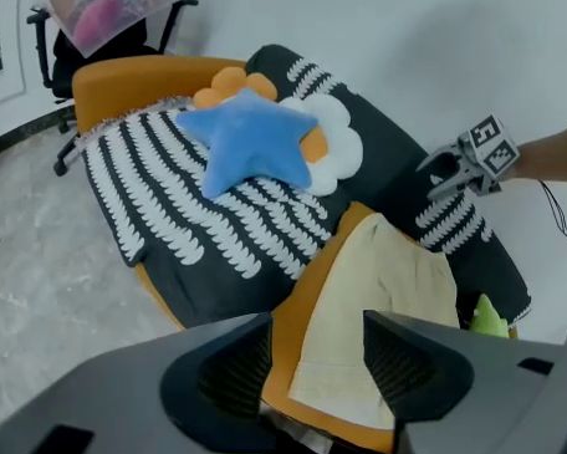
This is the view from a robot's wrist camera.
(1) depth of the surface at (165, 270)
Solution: Approx. 297 millimeters.
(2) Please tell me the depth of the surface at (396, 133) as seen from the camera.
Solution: Approx. 478 millimeters.
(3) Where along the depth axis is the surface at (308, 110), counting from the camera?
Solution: Approx. 504 millimeters.
